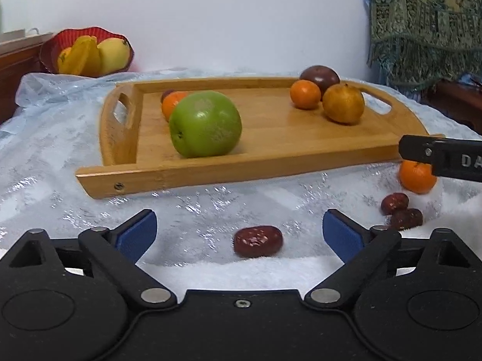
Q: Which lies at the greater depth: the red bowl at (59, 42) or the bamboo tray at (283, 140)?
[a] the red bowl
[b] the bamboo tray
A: [a]
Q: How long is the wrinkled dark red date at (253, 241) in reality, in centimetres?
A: 2.9 cm
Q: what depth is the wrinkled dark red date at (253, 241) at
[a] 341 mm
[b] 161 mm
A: [b]
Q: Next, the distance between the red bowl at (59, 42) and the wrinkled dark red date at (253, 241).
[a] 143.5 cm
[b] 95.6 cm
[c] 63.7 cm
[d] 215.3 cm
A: [c]
